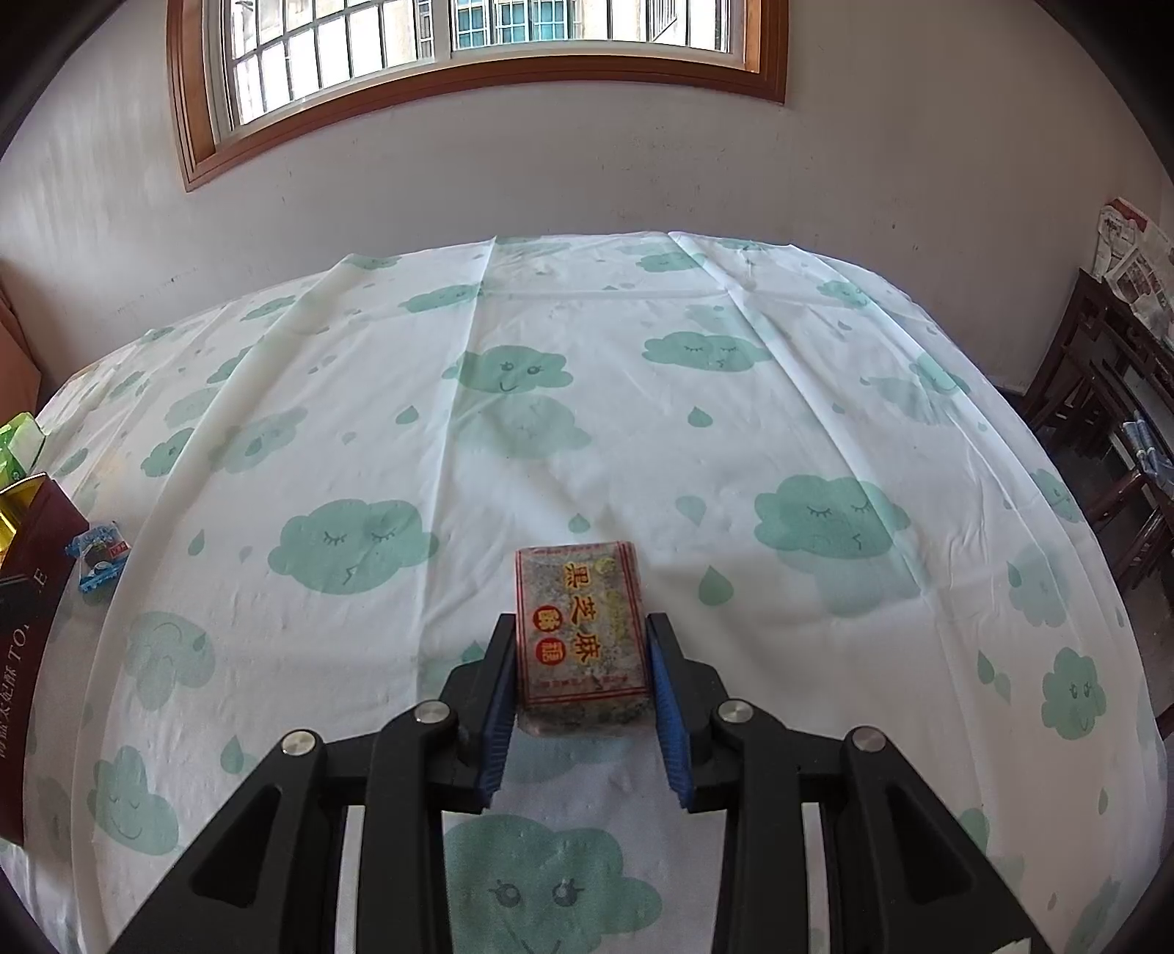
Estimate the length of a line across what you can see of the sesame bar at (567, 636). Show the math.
Real span ≈ 3.1 cm
Edge pixels: (517, 640), (644, 630)
Apparent span = √((644 - 517)² + (640 - 630)²) = 127 px
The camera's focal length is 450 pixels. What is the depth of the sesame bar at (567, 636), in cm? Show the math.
Distance = focal length × real span / apparent span = 450 × 3.1 / 127 = 11.0 cm
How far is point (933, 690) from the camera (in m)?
0.108
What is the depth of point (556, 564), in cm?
11.9
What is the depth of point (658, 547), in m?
0.151
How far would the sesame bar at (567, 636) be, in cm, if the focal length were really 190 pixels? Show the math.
Distance = focal length × real span / apparent span = 190 × 3.1 / 127 = 4.6 cm
